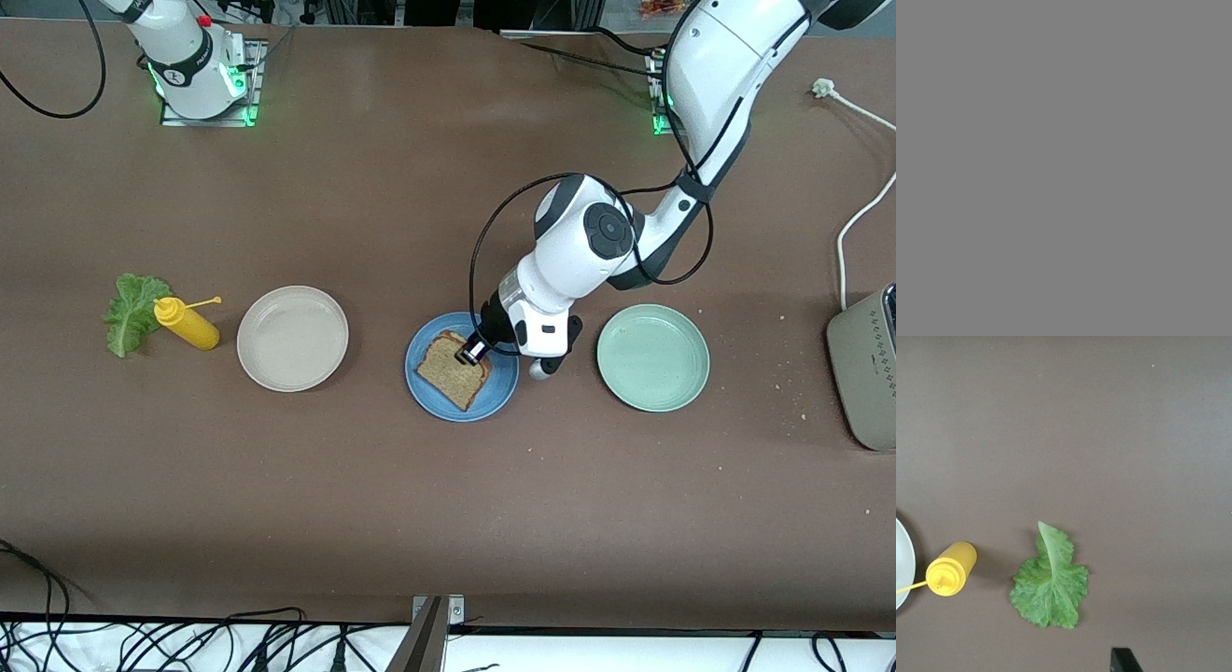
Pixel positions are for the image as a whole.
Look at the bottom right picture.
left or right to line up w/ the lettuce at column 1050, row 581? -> right
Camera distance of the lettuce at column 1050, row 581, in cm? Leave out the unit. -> 57.7
